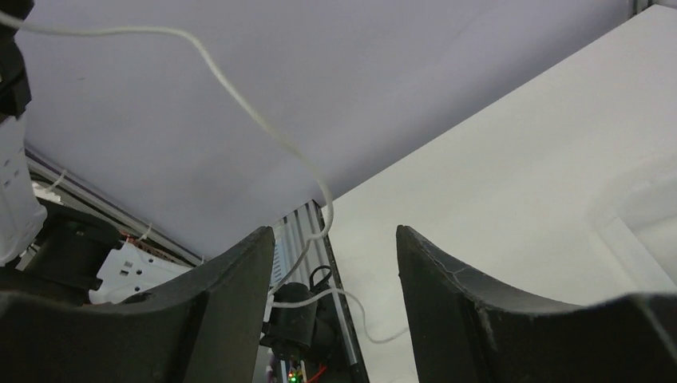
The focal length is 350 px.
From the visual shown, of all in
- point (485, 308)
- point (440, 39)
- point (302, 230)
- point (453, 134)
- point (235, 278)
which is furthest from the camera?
point (302, 230)

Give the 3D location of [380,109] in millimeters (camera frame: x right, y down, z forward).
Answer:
(84, -160, 664)

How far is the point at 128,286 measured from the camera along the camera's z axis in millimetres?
368

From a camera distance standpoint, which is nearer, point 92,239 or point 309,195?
point 92,239

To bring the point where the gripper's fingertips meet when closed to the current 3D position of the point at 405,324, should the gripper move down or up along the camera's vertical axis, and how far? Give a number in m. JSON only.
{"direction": "down", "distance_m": 0.171}

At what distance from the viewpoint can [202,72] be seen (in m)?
0.547

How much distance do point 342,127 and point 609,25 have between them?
546mm

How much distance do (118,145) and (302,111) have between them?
325mm

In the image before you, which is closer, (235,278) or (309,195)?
(235,278)

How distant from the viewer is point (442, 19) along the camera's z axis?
58.1cm

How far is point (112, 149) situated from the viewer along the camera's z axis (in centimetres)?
59.4

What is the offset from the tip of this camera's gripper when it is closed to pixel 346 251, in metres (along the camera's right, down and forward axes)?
(0.019, 0.090, 0.478)

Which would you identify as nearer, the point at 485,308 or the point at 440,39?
the point at 485,308

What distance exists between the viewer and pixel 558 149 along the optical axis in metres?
0.530

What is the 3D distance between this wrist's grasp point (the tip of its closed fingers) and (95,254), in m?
0.344

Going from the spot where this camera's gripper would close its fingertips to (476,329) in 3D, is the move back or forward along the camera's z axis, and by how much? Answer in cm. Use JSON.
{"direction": "back", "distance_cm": 8.5}

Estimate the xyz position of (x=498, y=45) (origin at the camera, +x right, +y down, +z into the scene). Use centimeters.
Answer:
(29.9, -27.3, 63.4)

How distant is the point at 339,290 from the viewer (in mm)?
571

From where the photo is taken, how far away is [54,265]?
0.344 metres

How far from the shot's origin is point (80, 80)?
51.3 cm

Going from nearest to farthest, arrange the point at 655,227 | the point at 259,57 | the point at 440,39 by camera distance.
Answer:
1. the point at 655,227
2. the point at 259,57
3. the point at 440,39

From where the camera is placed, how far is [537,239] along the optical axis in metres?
0.466

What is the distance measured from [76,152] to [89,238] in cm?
29.9

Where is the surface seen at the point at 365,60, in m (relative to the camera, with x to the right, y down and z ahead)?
(0.049, -0.230, 0.596)

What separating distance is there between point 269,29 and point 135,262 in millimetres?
380

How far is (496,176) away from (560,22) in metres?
0.335

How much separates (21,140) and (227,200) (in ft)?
1.567
